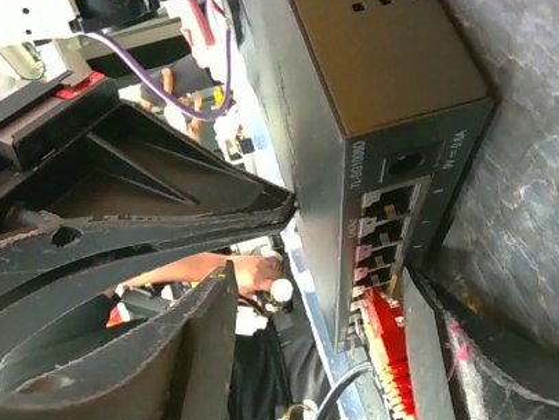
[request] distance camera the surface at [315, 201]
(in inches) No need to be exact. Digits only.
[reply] 6
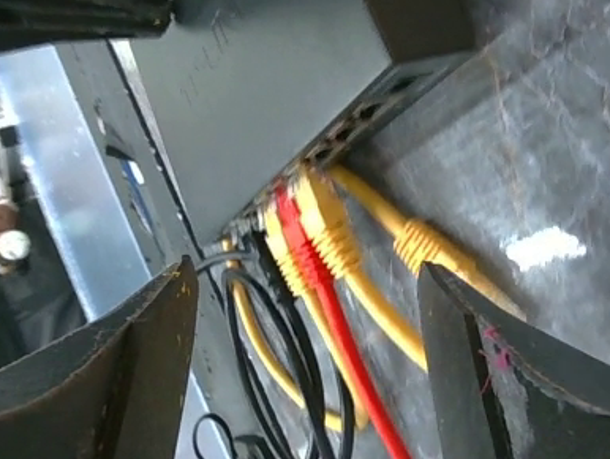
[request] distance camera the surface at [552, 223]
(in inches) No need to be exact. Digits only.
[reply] 6
